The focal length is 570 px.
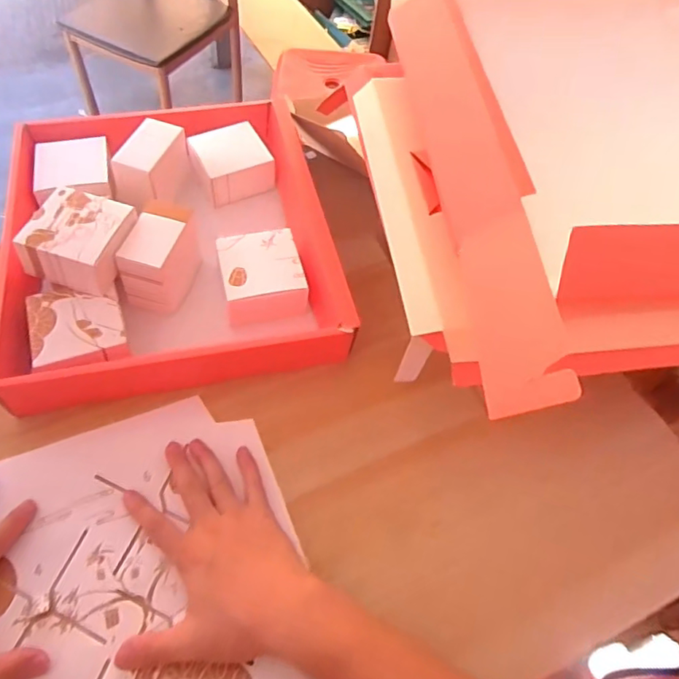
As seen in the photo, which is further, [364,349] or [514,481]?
[364,349]

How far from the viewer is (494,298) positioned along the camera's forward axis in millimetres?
411

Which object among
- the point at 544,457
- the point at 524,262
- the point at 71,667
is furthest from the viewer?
the point at 544,457

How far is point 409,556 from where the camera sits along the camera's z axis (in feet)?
1.688

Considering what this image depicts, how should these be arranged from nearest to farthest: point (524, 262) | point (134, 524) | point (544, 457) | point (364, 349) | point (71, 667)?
1. point (524, 262)
2. point (71, 667)
3. point (134, 524)
4. point (544, 457)
5. point (364, 349)

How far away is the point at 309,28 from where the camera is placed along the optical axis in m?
1.626

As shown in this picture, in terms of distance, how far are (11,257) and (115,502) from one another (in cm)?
26.9

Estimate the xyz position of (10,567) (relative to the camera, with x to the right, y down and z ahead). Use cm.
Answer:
(-27.4, 18.6, 47.2)

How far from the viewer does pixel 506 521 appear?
525 millimetres

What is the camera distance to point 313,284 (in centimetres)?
59.9

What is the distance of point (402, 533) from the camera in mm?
522

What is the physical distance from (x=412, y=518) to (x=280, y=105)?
0.520 metres

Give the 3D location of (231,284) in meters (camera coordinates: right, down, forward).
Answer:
(-0.113, -0.059, 0.578)

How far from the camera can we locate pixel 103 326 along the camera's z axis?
1.777 feet

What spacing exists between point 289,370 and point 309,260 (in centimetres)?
11.9

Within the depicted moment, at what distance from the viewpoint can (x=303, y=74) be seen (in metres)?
1.360

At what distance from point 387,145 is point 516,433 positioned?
31.7cm

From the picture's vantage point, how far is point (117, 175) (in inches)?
25.05

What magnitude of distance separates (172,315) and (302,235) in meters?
0.172

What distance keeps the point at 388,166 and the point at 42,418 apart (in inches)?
17.11

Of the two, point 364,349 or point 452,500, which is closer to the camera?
point 452,500

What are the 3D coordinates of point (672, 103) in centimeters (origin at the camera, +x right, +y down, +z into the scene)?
(36.4, -26.3, 63.5)

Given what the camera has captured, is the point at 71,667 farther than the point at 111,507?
No
